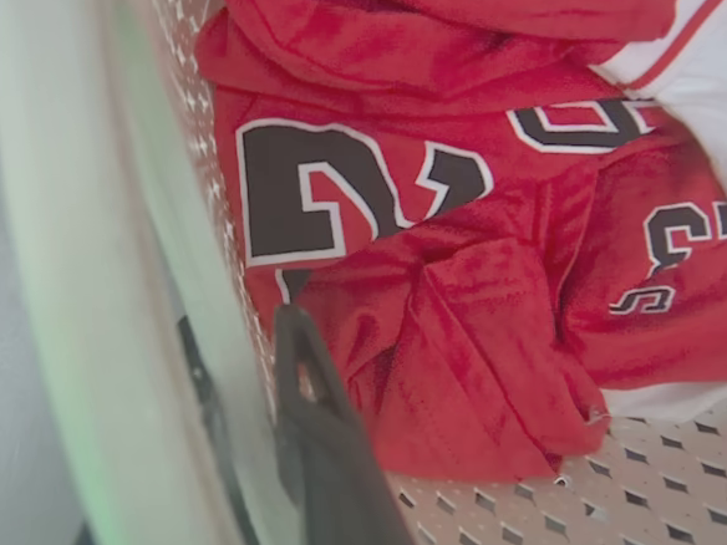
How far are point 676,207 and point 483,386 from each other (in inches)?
3.71

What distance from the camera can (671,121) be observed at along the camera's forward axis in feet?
0.745

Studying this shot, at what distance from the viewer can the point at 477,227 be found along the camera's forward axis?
0.791 ft

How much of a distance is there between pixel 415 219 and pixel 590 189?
0.070 m

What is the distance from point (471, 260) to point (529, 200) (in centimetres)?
3.0

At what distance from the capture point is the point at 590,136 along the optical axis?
221 millimetres

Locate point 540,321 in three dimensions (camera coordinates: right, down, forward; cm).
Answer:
(6.5, 1.8, 24.1)

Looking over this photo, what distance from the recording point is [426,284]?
24.1 centimetres

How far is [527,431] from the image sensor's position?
0.241 m

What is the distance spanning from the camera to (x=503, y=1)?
0.204 metres

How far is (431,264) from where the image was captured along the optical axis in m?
0.242

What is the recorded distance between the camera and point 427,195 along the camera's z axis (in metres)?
0.215

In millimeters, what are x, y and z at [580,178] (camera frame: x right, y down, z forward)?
(77, -34, 234)

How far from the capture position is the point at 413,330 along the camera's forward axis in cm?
24.4

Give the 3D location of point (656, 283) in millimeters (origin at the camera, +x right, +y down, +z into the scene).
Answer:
(109, 4, 247)

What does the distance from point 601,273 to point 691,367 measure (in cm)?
5.4

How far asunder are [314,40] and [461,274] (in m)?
0.102

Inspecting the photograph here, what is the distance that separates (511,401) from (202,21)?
0.179 metres
